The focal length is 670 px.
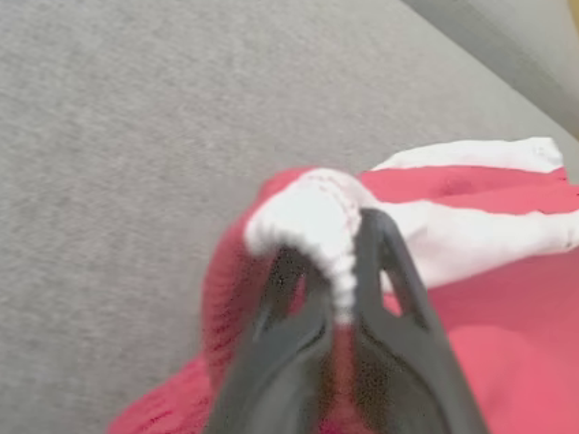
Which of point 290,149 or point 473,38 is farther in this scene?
point 473,38

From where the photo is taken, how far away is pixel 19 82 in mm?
168

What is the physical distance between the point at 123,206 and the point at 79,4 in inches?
2.62

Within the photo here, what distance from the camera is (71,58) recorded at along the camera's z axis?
182 mm

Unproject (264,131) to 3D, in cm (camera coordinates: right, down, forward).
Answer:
(-0.8, -2.8, 21.9)

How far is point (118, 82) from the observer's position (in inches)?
7.41

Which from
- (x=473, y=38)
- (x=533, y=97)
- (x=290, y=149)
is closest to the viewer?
(x=290, y=149)

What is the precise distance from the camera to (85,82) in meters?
0.181

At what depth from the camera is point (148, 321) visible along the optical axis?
0.161 metres

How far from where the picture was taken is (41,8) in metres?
0.184

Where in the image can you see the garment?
[559, 391]

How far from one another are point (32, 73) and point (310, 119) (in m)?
0.099

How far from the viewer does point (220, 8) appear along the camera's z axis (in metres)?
0.238

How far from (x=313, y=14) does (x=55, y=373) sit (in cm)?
19.2

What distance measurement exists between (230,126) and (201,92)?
0.014 meters

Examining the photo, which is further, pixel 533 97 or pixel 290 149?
pixel 533 97

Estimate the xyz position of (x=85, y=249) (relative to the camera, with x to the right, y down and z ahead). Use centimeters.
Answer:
(-4.7, 0.7, 15.9)

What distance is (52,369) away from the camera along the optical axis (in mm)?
143
